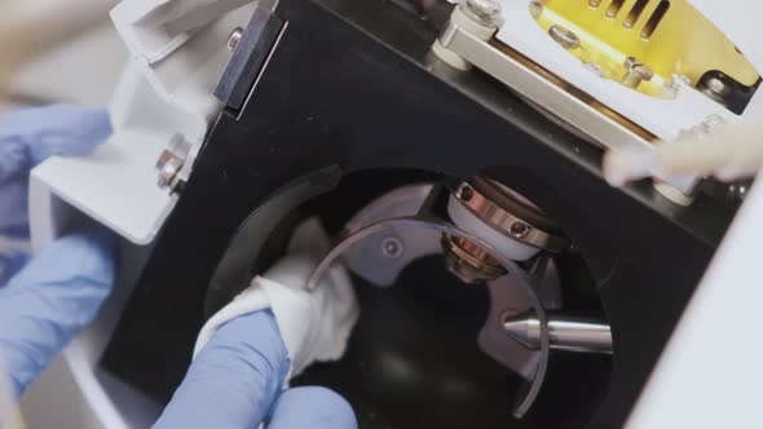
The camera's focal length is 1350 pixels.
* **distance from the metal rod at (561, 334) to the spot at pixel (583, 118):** 7.3 cm
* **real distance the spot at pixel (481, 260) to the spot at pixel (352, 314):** 5.8 cm
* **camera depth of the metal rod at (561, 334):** 37.5 cm
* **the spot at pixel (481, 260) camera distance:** 38.6 cm
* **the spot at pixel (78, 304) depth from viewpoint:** 39.3 cm
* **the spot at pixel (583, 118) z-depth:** 32.9 cm
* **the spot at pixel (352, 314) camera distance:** 42.5 cm
